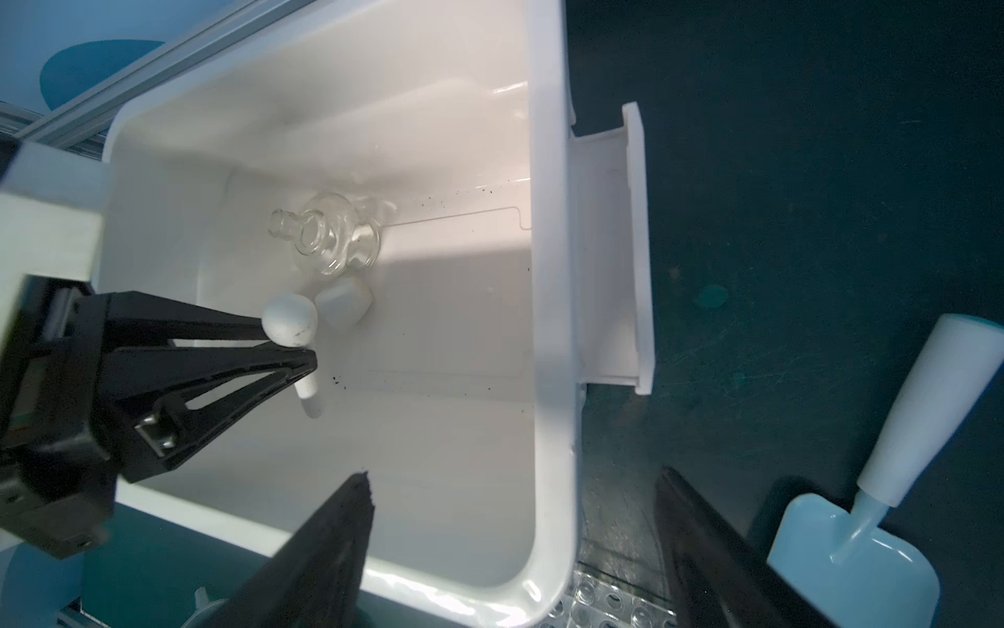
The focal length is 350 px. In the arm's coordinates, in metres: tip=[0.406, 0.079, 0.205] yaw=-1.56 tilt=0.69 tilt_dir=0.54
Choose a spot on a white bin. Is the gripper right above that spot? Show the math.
White bin: at (547, 273)
Where the gripper would land: (525, 465)
Error right in the picture ≈ 0.009 m
Error up in the picture ≈ 0.057 m
Picture right, in the arm's axes = (cos(yaw), sin(yaw)) = (cos(-1.56), sin(-1.56)) = (0.011, -1.000)
Picture up, in the arm's axes = (-sin(yaw), cos(yaw)) = (1.000, 0.011)
Move = error right × picture right + error up × picture up = 0.009 × (0.011, -1.000) + 0.057 × (1.000, 0.011) = (0.057, -0.008) m
New position = tip + move = (0.406, 0.079) + (0.057, -0.008) = (0.463, 0.071) m
Length of the move = √(0.057² + (-0.008)²) = 0.058 m
Lined up (within 0.02 m)? 0.058 ≥ 0.02, so no
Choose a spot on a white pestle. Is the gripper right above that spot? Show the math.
White pestle: at (288, 320)
Where the gripper would land: (525, 465)
Error right in the picture ≈ -0.133 m
Error up in the picture ≈ 0.045 m
Picture right, in the arm's axes = (cos(yaw), sin(yaw)) = (cos(-1.56), sin(-1.56)) = (0.011, -1.000)
Picture up, in the arm's axes = (-sin(yaw), cos(yaw)) = (1.000, 0.011)
Move = error right × picture right + error up × picture up = -0.133 × (0.011, -1.000) + 0.045 × (1.000, 0.011) = (0.044, 0.133) m
New position = tip + move = (0.406, 0.079) + (0.044, 0.133) = (0.450, 0.212) m
Length of the move = √(0.044² + 0.133²) = 0.140 m
Lined up (within 0.02 m)? 0.140 ≥ 0.02, so no
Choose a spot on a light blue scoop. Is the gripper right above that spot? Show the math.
Light blue scoop: at (869, 516)
Where the gripper would land: (525, 465)
Error right in the picture ≈ 0.147 m
Error up in the picture ≈ -0.061 m
Picture right, in the arm's axes = (cos(yaw), sin(yaw)) = (cos(-1.56), sin(-1.56)) = (0.011, -1.000)
Picture up, in the arm's axes = (-sin(yaw), cos(yaw)) = (1.000, 0.011)
Move = error right × picture right + error up × picture up = 0.147 × (0.011, -1.000) + (-0.061) × (1.000, 0.011) = (-0.059, -0.148) m
New position = tip + move = (0.406, 0.079) + (-0.059, -0.148) = (0.347, -0.069) m
Length of the move = √((-0.059)² + (-0.148)²) = 0.159 m
Lined up (within 0.02 m)? 0.159 ≥ 0.02, so no
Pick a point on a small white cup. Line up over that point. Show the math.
Small white cup: at (343, 304)
Where the gripper would land: (525, 465)
Error right in the picture ≈ -0.225 m
Error up in the picture ≈ 0.064 m
Picture right, in the arm's axes = (cos(yaw), sin(yaw)) = (cos(-1.56), sin(-1.56)) = (0.011, -1.000)
Picture up, in the arm's axes = (-sin(yaw), cos(yaw)) = (1.000, 0.011)
Move = error right × picture right + error up × picture up = -0.225 × (0.011, -1.000) + 0.064 × (1.000, 0.011) = (0.062, 0.226) m
New position = tip + move = (0.406, 0.079) + (0.062, 0.226) = (0.468, 0.305) m
Length of the move = √(0.062² + 0.226²) = 0.234 m
Lined up before the move (within 0.02 m)? 0.234 ≥ 0.02, so no
